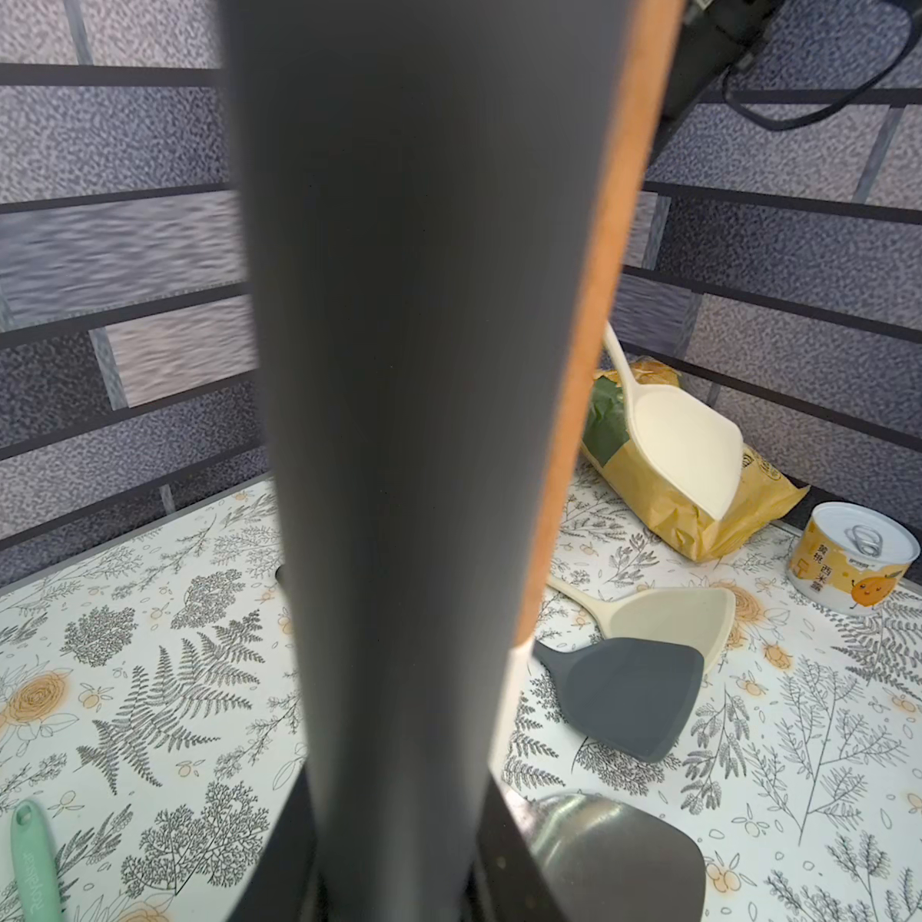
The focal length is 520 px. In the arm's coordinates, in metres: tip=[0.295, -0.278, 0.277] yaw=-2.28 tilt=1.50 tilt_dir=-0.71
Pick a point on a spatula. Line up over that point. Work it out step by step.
Spatula: at (625, 683)
Spot straight below the gripper: below the picture
Gap right in the picture ≈ 0.170 m
Gap up in the picture ≈ 0.188 m
Picture right, in the arm's axes = (cos(yaw), sin(yaw)) = (cos(-2.28), sin(-2.28)) = (-0.651, -0.759)
Picture up, in the arm's axes = (-sin(yaw), cos(yaw)) = (0.759, -0.651)
Move = gap right × picture right + gap up × picture up = 0.170 × (-0.651, -0.759) + 0.188 × (0.759, -0.651) = (0.032, -0.251) m
Goal = tip + move = (0.295, -0.278) + (0.032, -0.251) = (0.327, -0.529) m
Length of the move = √(0.032² + (-0.251)²) = 0.253 m
Lined up before the move (within 0.02 m)? 0.253 ≥ 0.02, so no
